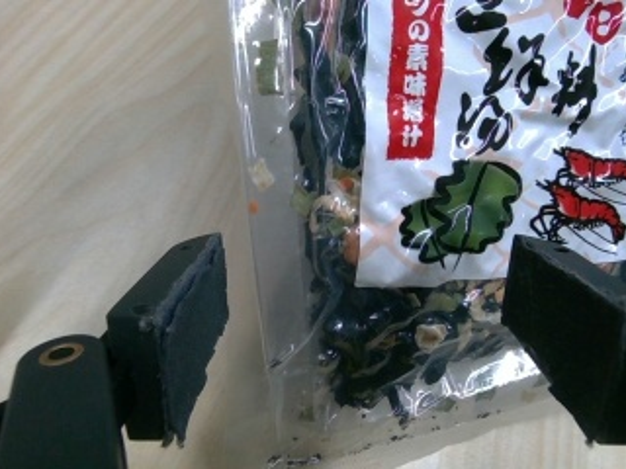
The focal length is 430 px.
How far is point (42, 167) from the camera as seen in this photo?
0.15m

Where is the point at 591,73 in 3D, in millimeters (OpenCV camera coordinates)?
(75, -43, 110)

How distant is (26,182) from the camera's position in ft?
0.48

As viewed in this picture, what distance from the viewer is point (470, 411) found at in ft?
0.46

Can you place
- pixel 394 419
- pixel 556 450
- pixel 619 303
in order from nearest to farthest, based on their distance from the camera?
1. pixel 619 303
2. pixel 394 419
3. pixel 556 450

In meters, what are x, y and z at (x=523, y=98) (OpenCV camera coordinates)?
(0.055, -0.035, 0.108)

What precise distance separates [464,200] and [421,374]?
5.3cm

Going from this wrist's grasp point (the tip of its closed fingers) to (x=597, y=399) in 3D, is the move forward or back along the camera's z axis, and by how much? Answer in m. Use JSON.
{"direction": "back", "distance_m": 0.043}

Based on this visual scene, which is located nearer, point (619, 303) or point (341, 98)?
point (619, 303)

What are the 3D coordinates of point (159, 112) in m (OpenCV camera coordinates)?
(-0.062, -0.049, 0.174)

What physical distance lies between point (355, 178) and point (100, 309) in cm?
9.0

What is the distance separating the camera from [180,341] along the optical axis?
0.07m

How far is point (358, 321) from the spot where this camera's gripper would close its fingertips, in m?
0.02

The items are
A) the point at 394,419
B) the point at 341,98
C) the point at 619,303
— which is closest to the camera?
the point at 619,303

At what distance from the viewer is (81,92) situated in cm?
16.9

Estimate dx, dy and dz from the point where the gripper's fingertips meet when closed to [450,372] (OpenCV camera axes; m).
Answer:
(0.028, 0.035, 0.015)

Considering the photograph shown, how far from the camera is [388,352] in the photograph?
119mm

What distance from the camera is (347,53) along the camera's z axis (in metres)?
0.10

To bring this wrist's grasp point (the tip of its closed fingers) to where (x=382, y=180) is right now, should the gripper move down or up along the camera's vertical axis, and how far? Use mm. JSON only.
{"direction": "up", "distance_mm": 21}

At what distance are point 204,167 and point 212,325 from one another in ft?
0.31

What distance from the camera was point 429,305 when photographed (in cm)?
11.8

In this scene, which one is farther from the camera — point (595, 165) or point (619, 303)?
point (595, 165)

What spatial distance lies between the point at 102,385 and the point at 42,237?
107mm

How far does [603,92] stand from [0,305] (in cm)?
18.3

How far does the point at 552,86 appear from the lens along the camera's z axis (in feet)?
0.36
